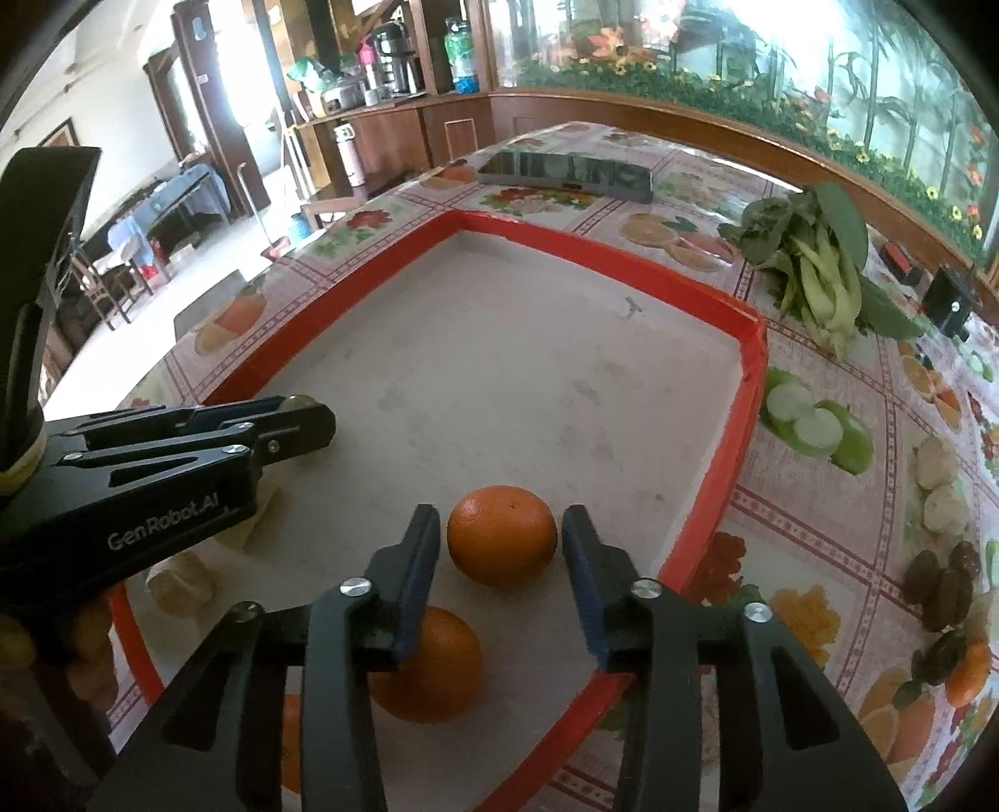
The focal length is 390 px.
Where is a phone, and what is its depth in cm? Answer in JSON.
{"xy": [549, 170], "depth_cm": 30.3}
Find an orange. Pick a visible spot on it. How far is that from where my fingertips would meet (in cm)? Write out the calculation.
Where the fingertips would meet: at (499, 522), depth ≈ 12.9 cm
Orange: at (501, 531), depth ≈ 10.4 cm
Forward = object depth − fingertip depth = 10.4 − 12.9 = -2.5 cm
Right of the fingertips ≈ 0.0 cm
Down from the fingertips ≈ -0.5 cm
Straight-line distance = √(forward² + right² + down²) = √((-2.5)² + 0.0² + (-0.5)²) = 2.5 cm
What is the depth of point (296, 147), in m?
1.384
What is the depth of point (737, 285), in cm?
20.4
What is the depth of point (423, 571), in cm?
8.8
